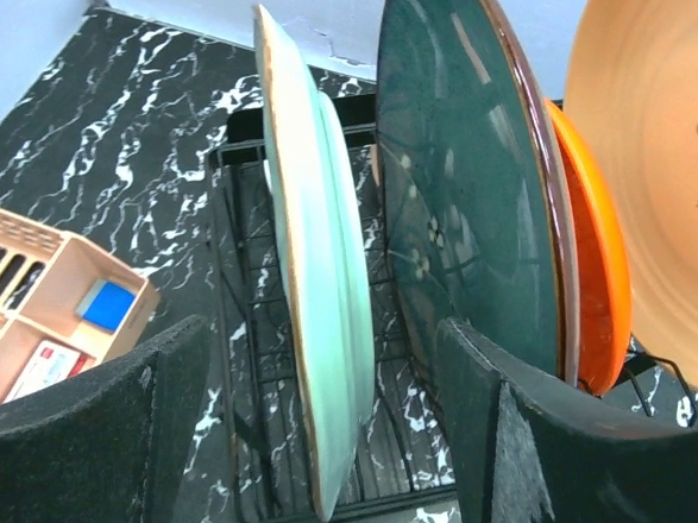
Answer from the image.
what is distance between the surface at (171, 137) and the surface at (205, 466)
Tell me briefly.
Straight line: 14.8 inches.

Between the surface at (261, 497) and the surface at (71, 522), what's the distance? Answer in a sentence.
That's roughly 16.0 inches.

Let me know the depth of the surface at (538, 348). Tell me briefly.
About 5.4 inches from the camera.

